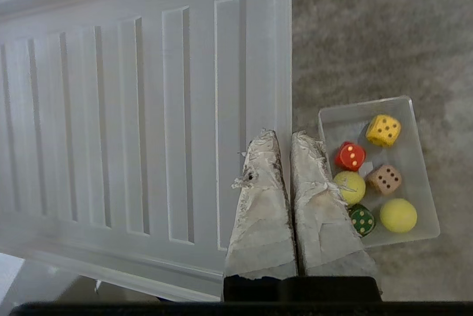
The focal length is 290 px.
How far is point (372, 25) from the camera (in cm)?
64.9
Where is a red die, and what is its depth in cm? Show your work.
Location: (350, 156)
Edges: (337, 150), (363, 163)
Size in the image = √((363 − 337)² + (163 − 150)²) = 29 px
True size ≈ 5.4 cm
Distance = focal length × true size ÷ size in the image = 290 × 5.4 ÷ 29 = 54.0 cm
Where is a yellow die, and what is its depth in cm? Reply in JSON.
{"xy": [383, 130], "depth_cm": 56.1}
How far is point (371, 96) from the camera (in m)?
0.63
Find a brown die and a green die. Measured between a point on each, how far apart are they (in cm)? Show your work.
Brown die: at (385, 180), depth ≈ 55.1 cm
Green die: at (362, 220), depth ≈ 54.1 cm
Offset in the image plane ≈ 8.9 cm
Depth offset = 55.1 − 54.1 = 1.0 cm
Total distance = √(offset in the image plane² + depth offset²) = √(8.9² + 1.0²) = 9.0 cm
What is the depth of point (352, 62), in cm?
64.0
